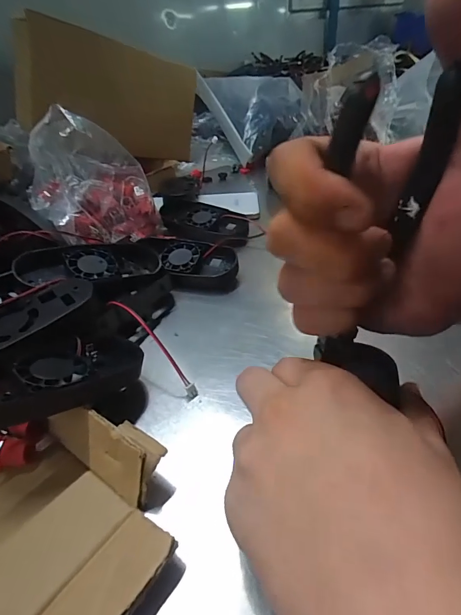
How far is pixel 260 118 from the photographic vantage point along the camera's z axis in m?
0.644

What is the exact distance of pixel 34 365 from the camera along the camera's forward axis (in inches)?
8.62

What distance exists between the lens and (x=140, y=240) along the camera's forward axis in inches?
15.90

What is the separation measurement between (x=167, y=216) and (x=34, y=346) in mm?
264

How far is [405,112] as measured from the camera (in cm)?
67.8

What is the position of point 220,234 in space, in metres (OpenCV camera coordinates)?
(-0.012, -0.082, 0.430)

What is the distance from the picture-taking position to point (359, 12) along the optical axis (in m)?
1.395

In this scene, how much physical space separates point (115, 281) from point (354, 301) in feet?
0.704

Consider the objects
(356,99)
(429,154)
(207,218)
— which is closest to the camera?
(356,99)

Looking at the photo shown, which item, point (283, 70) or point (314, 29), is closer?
point (283, 70)

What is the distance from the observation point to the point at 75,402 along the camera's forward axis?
0.210 metres

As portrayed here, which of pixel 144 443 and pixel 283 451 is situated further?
pixel 144 443

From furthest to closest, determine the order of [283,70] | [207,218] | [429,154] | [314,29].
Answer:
[314,29]
[283,70]
[207,218]
[429,154]

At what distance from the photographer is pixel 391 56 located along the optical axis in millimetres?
1165

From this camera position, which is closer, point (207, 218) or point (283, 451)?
point (283, 451)

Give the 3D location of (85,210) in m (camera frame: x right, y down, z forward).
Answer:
(-0.144, -0.095, 0.375)

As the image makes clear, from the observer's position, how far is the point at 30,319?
0.830 feet

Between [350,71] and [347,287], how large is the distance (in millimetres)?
1005

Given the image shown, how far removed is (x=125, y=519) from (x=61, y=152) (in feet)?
1.081

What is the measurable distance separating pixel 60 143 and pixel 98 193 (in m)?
0.057

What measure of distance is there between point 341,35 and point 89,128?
139.2 cm

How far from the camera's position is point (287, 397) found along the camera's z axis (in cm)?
15.6

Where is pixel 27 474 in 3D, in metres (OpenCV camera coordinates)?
(-0.114, 0.094, 0.213)
